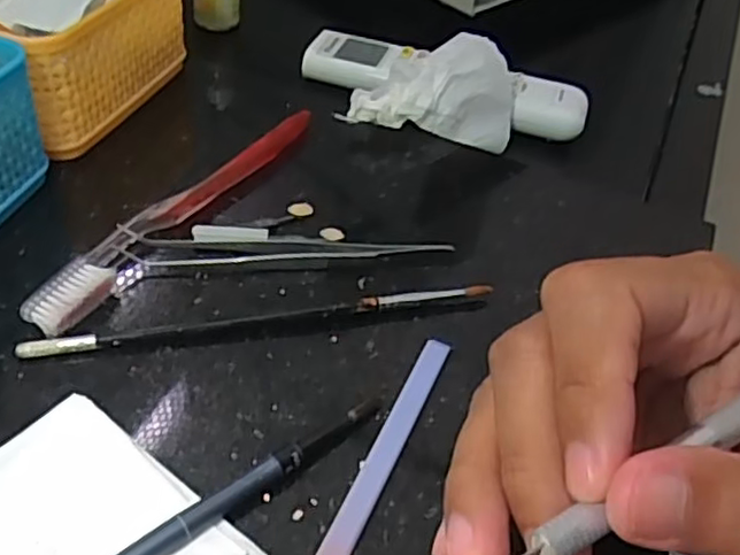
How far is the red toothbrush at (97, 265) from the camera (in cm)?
33.7
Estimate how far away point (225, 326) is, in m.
0.290
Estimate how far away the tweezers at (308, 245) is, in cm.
32.2
